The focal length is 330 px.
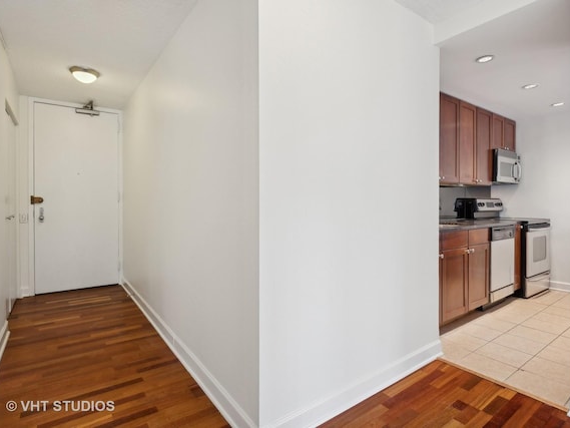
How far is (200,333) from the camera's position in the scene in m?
2.09

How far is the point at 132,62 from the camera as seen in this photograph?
2.97m

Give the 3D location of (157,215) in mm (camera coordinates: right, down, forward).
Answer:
(-1125, 9, 2942)

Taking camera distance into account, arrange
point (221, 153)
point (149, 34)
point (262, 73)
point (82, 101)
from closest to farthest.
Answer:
point (262, 73), point (221, 153), point (149, 34), point (82, 101)

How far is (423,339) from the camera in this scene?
226 cm

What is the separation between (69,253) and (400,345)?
4.09 metres

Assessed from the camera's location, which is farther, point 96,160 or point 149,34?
point 96,160

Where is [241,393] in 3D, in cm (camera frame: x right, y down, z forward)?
(-21, 88, 162)

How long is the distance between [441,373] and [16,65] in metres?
4.35

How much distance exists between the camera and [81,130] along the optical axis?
4258 millimetres

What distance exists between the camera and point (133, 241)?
152 inches

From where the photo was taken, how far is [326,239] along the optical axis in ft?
5.58

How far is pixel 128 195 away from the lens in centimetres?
408

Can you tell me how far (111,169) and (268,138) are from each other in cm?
371

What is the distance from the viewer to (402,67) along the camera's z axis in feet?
6.81

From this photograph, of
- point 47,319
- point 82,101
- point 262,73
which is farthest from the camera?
point 82,101

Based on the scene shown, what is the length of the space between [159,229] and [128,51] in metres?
1.50

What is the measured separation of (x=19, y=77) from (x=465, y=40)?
408 centimetres

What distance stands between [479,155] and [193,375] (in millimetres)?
3634

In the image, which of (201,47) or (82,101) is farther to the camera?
(82,101)

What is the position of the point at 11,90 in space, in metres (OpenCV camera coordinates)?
(-2.61, -1.18, 3.20)

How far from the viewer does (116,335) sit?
2.84 meters

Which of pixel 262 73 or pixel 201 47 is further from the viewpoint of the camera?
pixel 201 47
